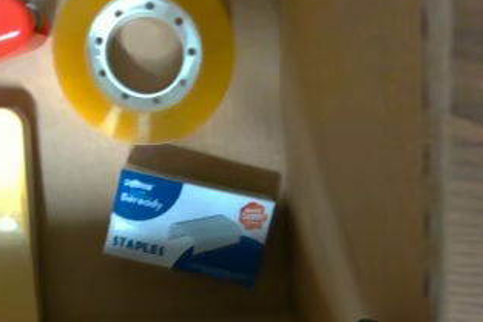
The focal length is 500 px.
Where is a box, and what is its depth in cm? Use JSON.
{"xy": [189, 227], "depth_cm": 16.7}
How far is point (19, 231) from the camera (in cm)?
16.8
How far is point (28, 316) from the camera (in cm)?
17.3
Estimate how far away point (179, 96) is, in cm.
16.5
